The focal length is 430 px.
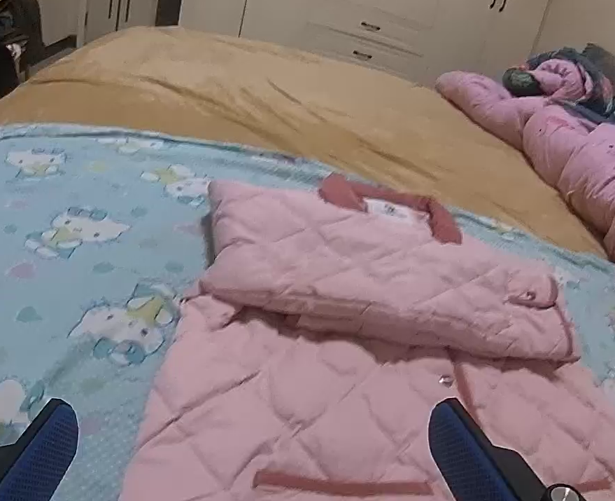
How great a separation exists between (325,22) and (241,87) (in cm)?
176.5

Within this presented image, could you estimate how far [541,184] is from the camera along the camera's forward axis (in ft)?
4.022

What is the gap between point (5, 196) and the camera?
1.516ft

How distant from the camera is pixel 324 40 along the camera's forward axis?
255.4cm

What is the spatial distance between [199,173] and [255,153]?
0.430 ft

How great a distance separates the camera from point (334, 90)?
1299 millimetres

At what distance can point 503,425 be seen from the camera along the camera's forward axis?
0.376 m

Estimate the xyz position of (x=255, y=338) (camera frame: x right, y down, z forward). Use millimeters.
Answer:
(-46, 79, 381)

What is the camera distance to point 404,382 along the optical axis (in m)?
0.395

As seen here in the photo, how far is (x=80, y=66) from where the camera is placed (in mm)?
943

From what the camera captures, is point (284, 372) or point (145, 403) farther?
point (284, 372)

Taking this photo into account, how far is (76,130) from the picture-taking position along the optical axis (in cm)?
64.0

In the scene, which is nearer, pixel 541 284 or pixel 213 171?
pixel 541 284

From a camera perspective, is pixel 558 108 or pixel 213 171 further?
pixel 558 108

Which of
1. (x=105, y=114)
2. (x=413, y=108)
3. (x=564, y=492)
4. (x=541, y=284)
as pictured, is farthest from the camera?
(x=413, y=108)

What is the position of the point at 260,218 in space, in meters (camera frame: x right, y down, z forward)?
(-0.051, -0.035, 0.471)

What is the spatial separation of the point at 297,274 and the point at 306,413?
143mm

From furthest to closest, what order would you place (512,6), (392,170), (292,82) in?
1. (512,6)
2. (292,82)
3. (392,170)

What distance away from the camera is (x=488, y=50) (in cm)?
260.3

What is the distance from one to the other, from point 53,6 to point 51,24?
14.4 cm

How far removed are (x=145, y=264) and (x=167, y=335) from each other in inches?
4.21

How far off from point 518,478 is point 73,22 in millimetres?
3717

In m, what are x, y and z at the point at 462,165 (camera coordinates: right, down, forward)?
(0.413, -0.228, 1.077)
